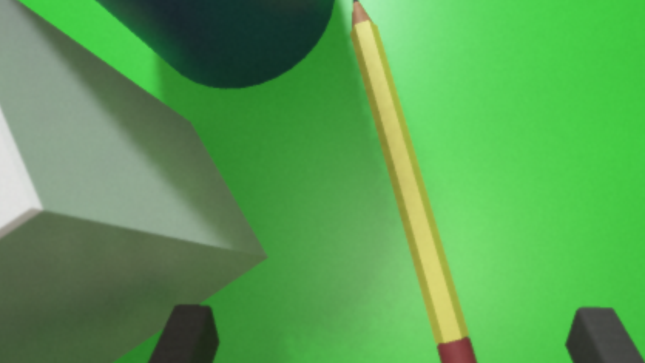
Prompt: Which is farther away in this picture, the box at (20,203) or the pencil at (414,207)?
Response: the pencil

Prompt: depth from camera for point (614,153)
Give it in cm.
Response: 14.0 cm

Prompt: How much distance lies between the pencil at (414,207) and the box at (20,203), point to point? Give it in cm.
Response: 10.1 cm

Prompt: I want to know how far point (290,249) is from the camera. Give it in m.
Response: 0.158 m

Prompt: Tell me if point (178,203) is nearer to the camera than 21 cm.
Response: yes

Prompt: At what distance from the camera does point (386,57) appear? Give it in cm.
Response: 16.0 cm

